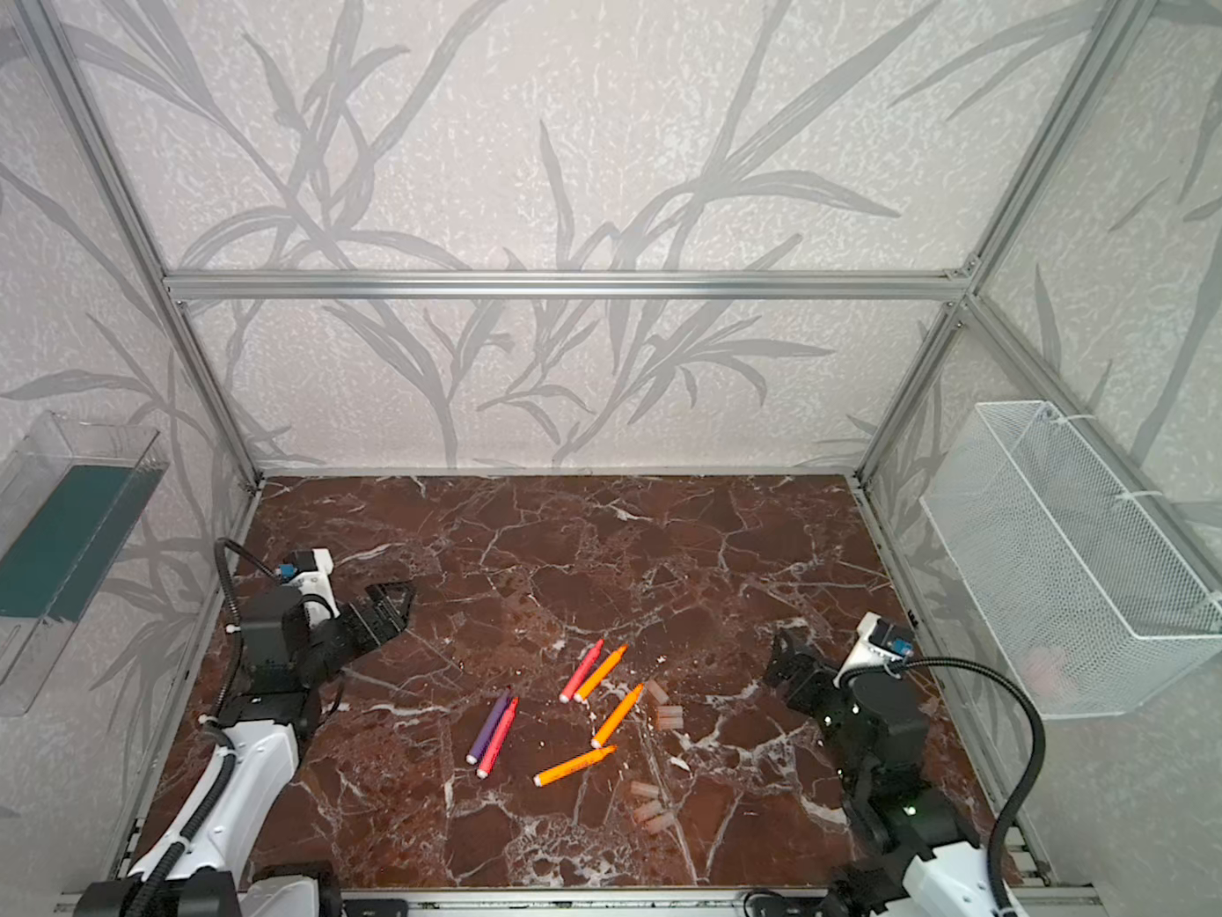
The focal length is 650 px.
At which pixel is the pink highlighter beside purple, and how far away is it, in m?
(508, 721), 0.916 m
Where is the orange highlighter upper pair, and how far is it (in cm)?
(581, 694), 94.1 cm
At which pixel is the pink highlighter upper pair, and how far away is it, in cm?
(598, 646), 99.9 cm
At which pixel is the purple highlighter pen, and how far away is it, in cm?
(498, 707), 93.4 cm
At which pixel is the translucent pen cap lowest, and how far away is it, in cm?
(651, 812), 84.1 cm
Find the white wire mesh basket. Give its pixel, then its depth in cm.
(1075, 620), 78.5 cm
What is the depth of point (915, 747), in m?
0.60
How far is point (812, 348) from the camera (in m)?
1.08
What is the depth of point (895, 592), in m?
1.08
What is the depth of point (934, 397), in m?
1.10
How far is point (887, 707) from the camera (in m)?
0.60
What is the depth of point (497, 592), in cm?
106.9
